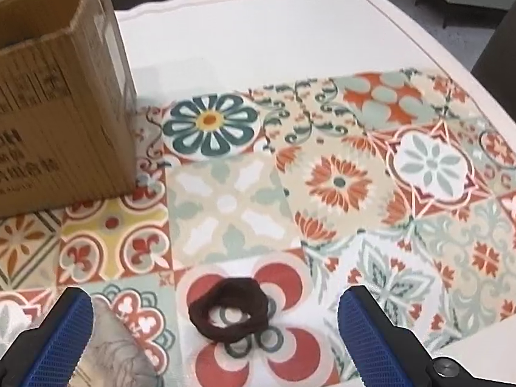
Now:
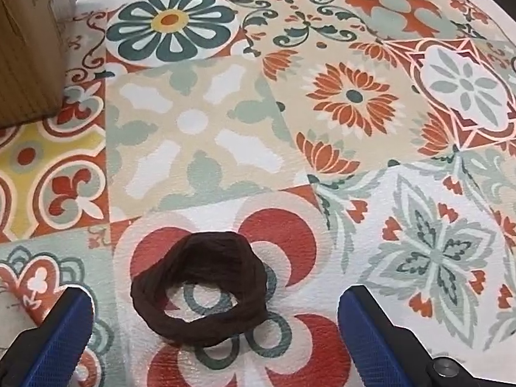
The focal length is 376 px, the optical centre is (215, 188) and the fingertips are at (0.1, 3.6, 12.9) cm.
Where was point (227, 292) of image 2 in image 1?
[245, 312]
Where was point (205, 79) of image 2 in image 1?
[235, 171]
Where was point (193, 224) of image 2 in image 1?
[226, 272]
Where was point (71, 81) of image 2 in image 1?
[140, 168]
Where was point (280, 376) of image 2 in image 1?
[276, 363]
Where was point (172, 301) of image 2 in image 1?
[212, 318]
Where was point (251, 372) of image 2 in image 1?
[258, 360]
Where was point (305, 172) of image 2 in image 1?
[299, 239]
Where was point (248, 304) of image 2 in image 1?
[257, 319]
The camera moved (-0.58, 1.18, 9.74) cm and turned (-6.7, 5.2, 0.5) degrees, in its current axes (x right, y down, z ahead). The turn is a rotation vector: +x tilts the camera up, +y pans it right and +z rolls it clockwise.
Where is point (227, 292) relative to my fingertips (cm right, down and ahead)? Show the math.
Match in image 1: (245, 312)
Lens distortion: too large to triangulate
Depth ≈ 14.1 cm
Right of the camera = (x - centre x) * depth / focal length = (227 - 215) * 14.1 / 376 = 0.4 cm
Down from the camera = (y - centre y) * depth / focal length = (292 - 188) * 14.1 / 376 = 3.9 cm
Offset = (right, down, depth) - fingertips = (0.4, 3.9, 14.1) - (0.1, 3.6, 12.9) = (0.3, 0.3, 1.2) cm
Between the fingers? maybe
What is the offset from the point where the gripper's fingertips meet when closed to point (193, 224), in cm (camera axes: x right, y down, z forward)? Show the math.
Match in image 1: (226, 272)
Lens distortion: small
With the camera's turn undone = (226, 272) rotated by (6.7, -5.2, -0.5) degrees = (192, 227)
Parallax in y = 227 - 224 = 3 px, too small to triangulate
Depth ≈ 15.8 cm
Right of the camera = (x - centre x) * depth / focal length = (193 - 215) * 15.8 / 376 = -0.9 cm
Down from the camera = (y - centre y) * depth / focal length = (224 - 188) * 15.8 / 376 = 1.5 cm
Offset = (right, down, depth) - fingertips = (-0.9, 1.5, 15.8) - (0.1, 3.6, 12.9) = (-1.0, -2.1, 2.9) cm
Between the fingers? no
